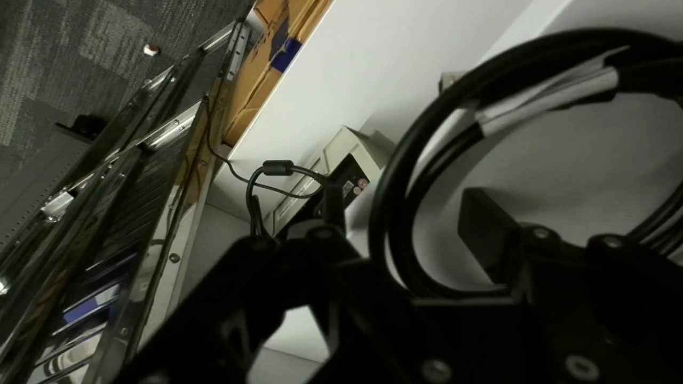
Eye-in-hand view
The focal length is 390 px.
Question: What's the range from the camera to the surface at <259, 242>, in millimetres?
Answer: Its depth is about 114 mm.

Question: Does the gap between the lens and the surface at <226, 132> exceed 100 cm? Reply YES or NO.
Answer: NO

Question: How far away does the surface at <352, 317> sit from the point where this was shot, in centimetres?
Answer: I'd say 8.6 cm.

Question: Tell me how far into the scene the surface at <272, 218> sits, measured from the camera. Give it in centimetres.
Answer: About 52.9 cm from the camera.

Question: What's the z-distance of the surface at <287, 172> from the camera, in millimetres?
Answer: The camera is 463 mm from the surface at <287, 172>.

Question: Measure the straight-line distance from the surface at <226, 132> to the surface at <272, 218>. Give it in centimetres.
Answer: Just about 18.2 cm.

